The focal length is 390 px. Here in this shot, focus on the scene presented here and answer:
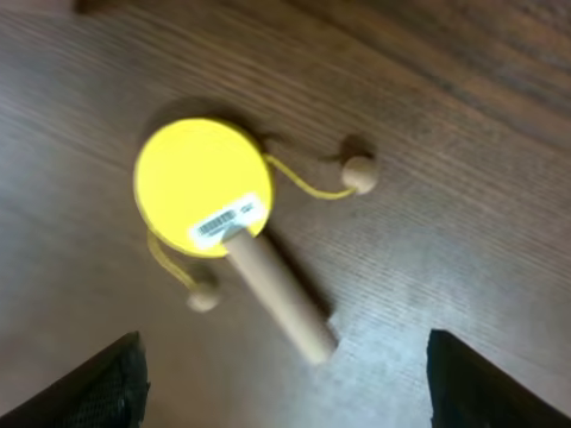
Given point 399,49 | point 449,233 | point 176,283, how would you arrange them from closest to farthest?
point 399,49, point 449,233, point 176,283

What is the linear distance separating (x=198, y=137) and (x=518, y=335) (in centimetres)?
14.5

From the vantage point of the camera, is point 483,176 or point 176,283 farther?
point 176,283

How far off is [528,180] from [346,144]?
63 mm

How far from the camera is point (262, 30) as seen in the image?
0.125 meters

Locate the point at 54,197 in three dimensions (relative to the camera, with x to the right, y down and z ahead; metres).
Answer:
(-0.095, -0.007, 0.155)

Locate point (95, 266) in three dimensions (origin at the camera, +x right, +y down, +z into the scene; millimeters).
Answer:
(-82, 23, 165)

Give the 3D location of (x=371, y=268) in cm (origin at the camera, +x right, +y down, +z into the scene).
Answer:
(3.3, 2.1, 15.1)

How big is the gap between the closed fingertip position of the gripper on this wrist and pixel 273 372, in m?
0.088

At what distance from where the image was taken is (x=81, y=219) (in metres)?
0.157

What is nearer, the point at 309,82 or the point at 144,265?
the point at 309,82

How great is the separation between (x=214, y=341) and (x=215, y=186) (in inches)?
3.03

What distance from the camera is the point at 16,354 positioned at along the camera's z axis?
0.620 feet

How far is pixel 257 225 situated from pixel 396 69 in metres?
0.070

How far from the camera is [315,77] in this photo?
12.8 centimetres

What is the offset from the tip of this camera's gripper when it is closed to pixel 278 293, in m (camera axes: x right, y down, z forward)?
(0.000, -0.005, 0.050)

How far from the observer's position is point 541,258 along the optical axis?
0.467 feet

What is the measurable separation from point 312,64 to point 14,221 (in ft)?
0.456

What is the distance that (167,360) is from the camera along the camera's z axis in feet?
0.587

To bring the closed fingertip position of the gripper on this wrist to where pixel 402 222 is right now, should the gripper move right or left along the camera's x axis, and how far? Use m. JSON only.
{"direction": "right", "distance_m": 0.046}

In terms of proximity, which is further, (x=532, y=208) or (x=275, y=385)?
(x=275, y=385)

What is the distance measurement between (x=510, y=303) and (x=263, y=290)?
0.096 m

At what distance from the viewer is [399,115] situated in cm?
13.0

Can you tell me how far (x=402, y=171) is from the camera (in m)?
0.137

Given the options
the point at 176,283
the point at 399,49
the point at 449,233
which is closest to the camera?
the point at 399,49

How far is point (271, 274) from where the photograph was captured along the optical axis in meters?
0.145

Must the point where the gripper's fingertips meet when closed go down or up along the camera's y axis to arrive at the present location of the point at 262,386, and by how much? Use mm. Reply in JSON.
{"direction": "down", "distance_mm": 46}
